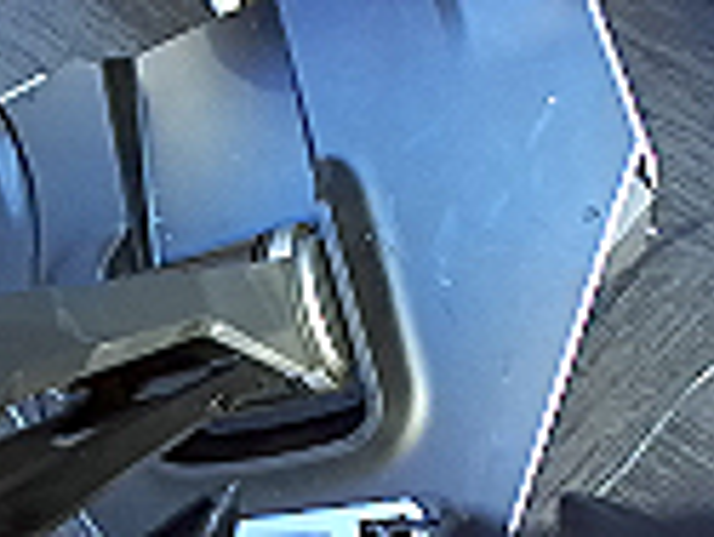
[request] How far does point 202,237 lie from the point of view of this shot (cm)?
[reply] It's 47 centimeters away.
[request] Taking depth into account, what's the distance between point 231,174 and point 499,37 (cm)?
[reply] Around 26 centimeters, point to point.
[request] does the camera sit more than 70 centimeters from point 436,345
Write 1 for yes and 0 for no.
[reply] 0
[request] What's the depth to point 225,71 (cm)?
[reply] I'd estimate 50 centimeters.
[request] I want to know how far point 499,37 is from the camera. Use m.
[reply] About 0.40 meters from the camera.
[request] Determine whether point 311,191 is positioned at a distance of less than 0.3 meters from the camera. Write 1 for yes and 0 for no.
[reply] 0
